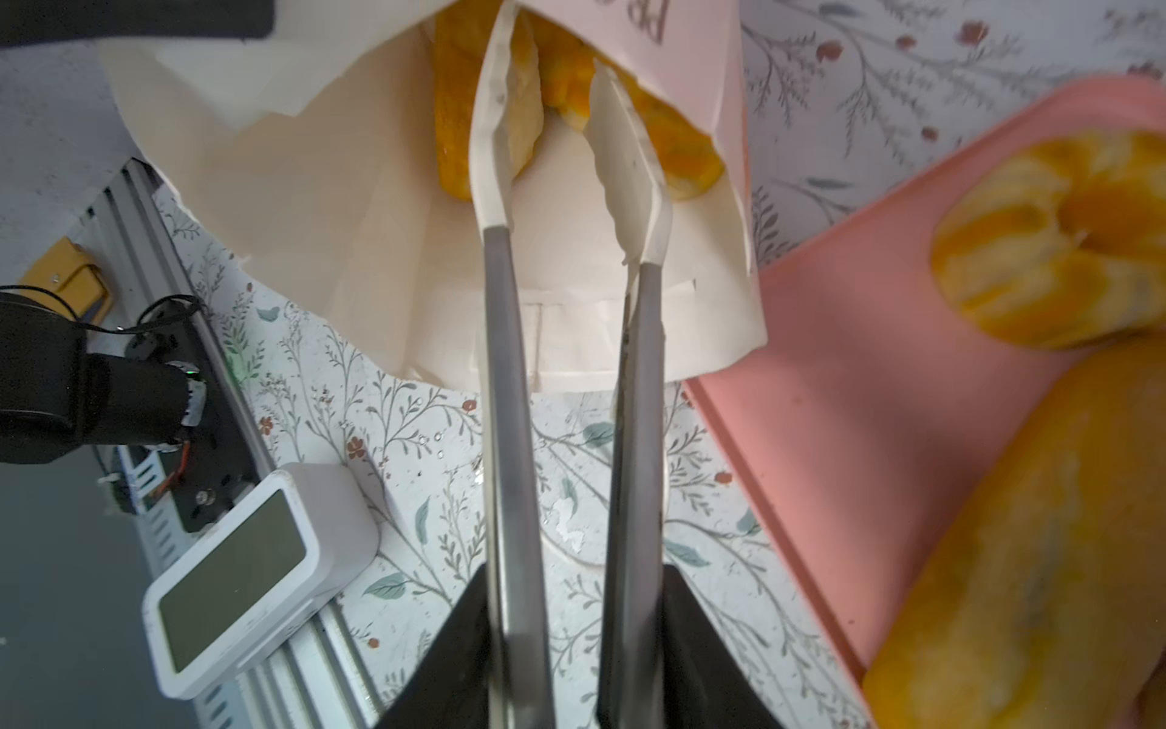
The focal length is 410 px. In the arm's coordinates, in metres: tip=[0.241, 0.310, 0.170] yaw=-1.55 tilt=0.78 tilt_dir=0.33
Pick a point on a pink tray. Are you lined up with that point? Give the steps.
Pink tray: pixel (864, 418)
Going straight down, the gripper lands at: (574, 587)
Offset right in the picture ≈ 0.115 m
Offset up in the picture ≈ 0.051 m
Picture right, in the arm's axes = (cos(yaw), sin(yaw)) = (cos(-1.55), sin(-1.55)) = (0.021, -1.000)
Picture up, in the arm's axes = (-sin(yaw), cos(yaw)) = (1.000, 0.021)
Move = offset right × picture right + offset up × picture up = 0.115 × (0.021, -1.000) + 0.051 × (1.000, 0.021) = (0.053, -0.114) m
New position = tip + move = (0.241, 0.310) + (0.053, -0.114) = (0.294, 0.196) m
Length of the move = √(0.053² + (-0.114)²) = 0.126 m
Lined up (within 0.02 m)? 0.126 ≥ 0.02, so no
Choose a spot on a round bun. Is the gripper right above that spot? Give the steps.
Round bun: pixel (1050, 244)
Going straight down, the gripper lands at: (574, 587)
Offset right in the picture ≈ 0.177 m
Offset up in the picture ≈ 0.110 m
Picture right, in the arm's axes = (cos(yaw), sin(yaw)) = (cos(-1.55), sin(-1.55)) = (0.021, -1.000)
Picture up, in the arm's axes = (-sin(yaw), cos(yaw)) = (1.000, 0.021)
Move = offset right × picture right + offset up × picture up = 0.177 × (0.021, -1.000) + 0.110 × (1.000, 0.021) = (0.114, -0.175) m
New position = tip + move = (0.241, 0.310) + (0.114, -0.175) = (0.355, 0.135) m
Length of the move = √(0.114² + (-0.175)²) = 0.209 m
Lined up (within 0.02 m)? 0.209 ≥ 0.02, so no
